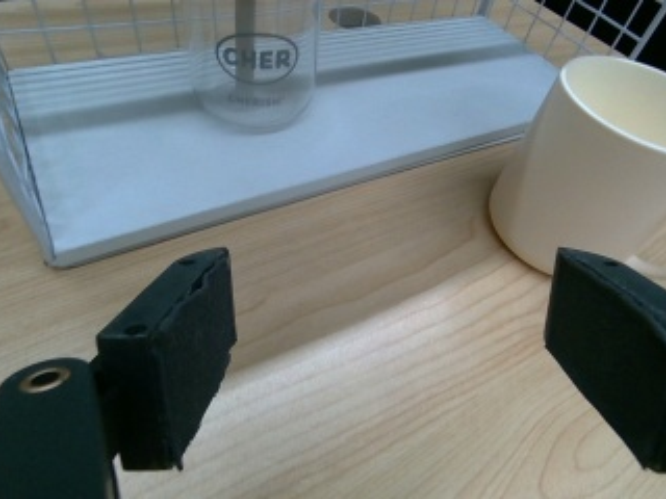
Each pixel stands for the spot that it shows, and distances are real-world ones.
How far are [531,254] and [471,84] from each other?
160 mm

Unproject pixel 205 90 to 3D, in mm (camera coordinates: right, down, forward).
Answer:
(-69, -86, 245)

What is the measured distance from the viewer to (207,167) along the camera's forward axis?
0.792 ft

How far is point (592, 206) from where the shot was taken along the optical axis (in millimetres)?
205

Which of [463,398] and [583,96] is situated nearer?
[463,398]

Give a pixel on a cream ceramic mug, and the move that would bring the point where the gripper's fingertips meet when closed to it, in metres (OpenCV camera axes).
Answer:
[612, 165], offset (0.106, -0.042, 0.076)

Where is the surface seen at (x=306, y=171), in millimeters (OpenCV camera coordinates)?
(-14, -43, 250)

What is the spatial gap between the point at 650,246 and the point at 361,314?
0.651 ft

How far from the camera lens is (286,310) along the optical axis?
0.211 metres

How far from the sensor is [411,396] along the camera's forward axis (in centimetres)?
19.2

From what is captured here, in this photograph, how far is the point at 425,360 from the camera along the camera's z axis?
0.204 meters

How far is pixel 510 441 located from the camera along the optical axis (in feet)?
0.608

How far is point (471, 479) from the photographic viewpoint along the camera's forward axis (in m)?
0.174

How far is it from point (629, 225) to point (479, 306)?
79 millimetres

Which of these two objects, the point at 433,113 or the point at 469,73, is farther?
the point at 469,73

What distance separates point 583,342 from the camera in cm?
8.0

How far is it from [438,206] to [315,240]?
8.1 cm

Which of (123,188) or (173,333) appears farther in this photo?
(123,188)

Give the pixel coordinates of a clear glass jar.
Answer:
(252, 57)
